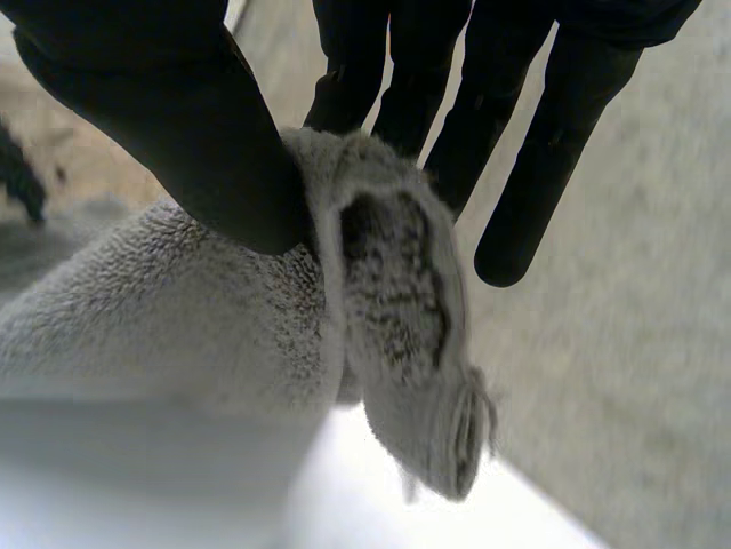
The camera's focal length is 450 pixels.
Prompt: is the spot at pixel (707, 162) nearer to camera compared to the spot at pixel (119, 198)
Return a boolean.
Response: true

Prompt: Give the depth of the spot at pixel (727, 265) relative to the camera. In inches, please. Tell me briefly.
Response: The spot at pixel (727, 265) lies at roughly 20.1 in from the camera.

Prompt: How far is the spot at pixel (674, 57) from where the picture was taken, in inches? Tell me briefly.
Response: The z-distance from the camera to the spot at pixel (674, 57) is 20.6 in.

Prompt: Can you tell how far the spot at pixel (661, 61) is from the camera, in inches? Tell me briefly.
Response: The spot at pixel (661, 61) has a depth from the camera of 20.8 in.

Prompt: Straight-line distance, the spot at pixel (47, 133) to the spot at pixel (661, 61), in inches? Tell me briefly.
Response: The distance from the spot at pixel (47, 133) to the spot at pixel (661, 61) is 28.9 in.

